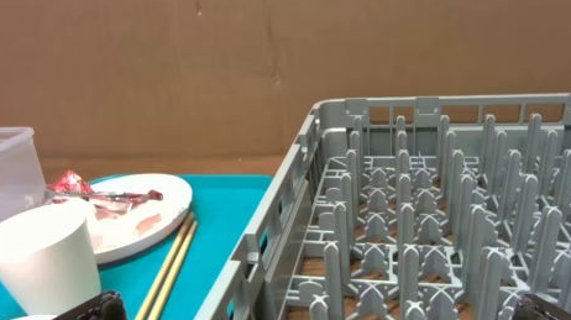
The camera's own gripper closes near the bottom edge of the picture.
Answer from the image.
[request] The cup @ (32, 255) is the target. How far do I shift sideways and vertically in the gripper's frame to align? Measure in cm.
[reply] left by 21.6cm, then down by 11.4cm
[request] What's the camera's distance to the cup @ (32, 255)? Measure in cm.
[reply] approx. 30.1cm
